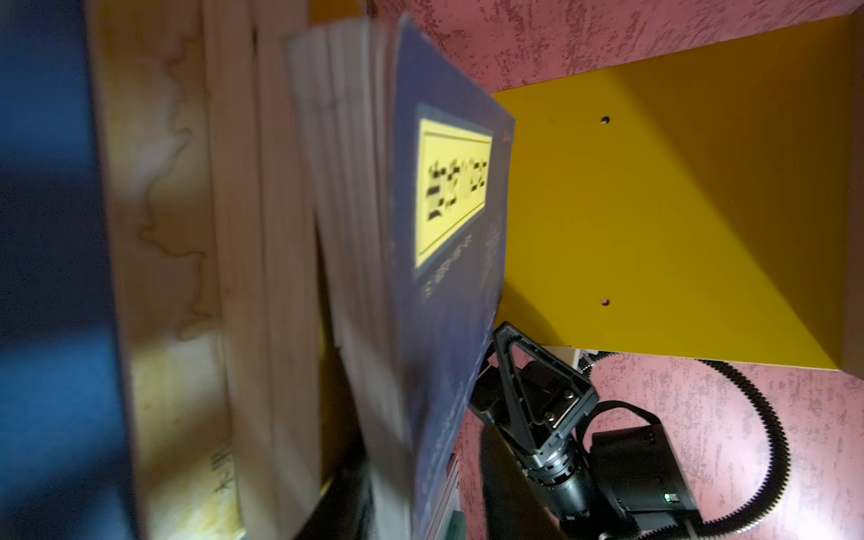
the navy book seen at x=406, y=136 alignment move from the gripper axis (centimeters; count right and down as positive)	-0.4, -8.2
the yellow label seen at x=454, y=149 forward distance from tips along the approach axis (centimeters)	4.7
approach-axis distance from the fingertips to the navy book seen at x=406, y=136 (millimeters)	11
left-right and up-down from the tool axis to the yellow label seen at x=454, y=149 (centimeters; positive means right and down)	1.0, -7.5
